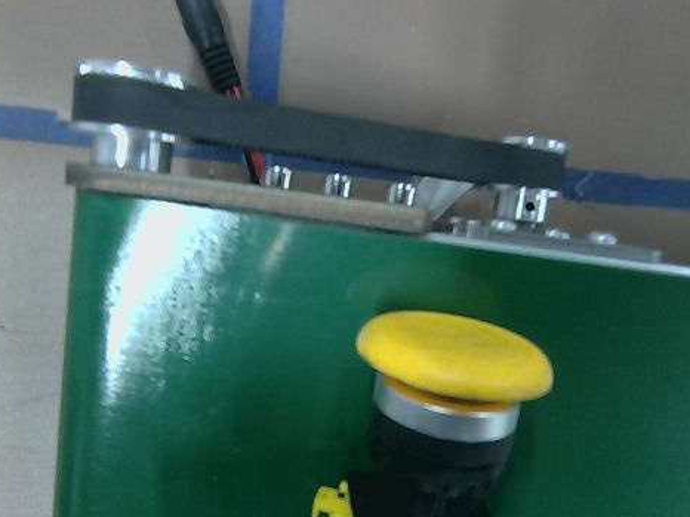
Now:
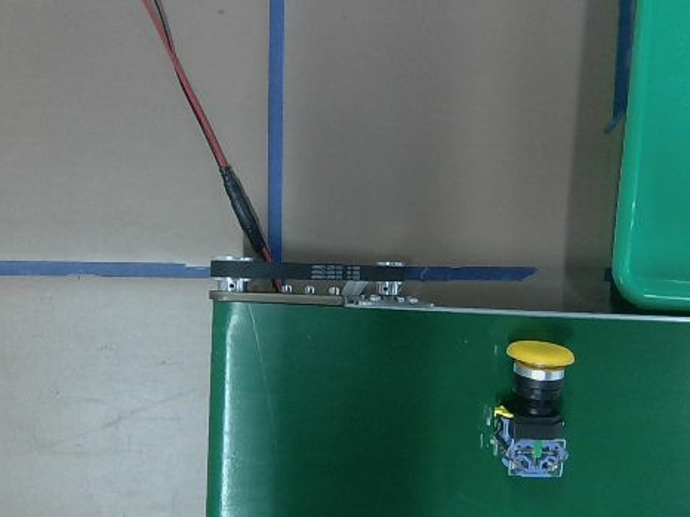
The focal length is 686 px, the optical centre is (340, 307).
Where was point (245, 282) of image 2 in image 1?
[164, 144]
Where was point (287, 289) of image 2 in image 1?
[280, 177]
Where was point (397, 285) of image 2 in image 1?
[546, 199]
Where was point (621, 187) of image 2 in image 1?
out of view
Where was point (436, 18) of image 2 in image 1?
out of view
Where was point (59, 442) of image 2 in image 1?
out of view
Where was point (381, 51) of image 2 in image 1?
out of view
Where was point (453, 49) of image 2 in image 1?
out of view
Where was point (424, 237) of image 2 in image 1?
[595, 105]
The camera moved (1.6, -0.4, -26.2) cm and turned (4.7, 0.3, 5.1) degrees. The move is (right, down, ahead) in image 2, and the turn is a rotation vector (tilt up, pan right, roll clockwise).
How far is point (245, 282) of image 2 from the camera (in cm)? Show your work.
Same point in image 1: (164, 144)
Lens distortion: small
Corrected for the turn = (164, 144) rotated by (-4.7, -0.3, -5.1) degrees = (152, 218)
Parallax in x = 152 − 245 = -93 px
Pixels from centre = 152 − 340 = -188 px
Depth = (focal length × move right − pixels from centre × move ahead) ÷ parallax = (686 × 1.6 − (-188) × (-26.2)) ÷ (-93) = (1097.6 − 4925.6) ÷ (-93) = -3828 ÷ (-93) = 41.2 cm
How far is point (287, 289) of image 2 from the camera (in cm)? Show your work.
Same point in image 1: (280, 177)
Lens distortion: small
Corrected for the turn = (280, 177) rotated by (-4.7, -0.3, -5.1) degrees = (268, 240)
Parallax in y = 240 − 289 = -49 px
Pixels from centre = 240 − 307 = -67 px
Depth = (focal length × move down − pixels from centre × move ahead) ÷ parallax = (686 × (-0.4) − (-67) × (-26.2)) ÷ (-49) = (-274.4 − 1755.4) ÷ (-49) = -2029.8 ÷ (-49) = 41.4 cm
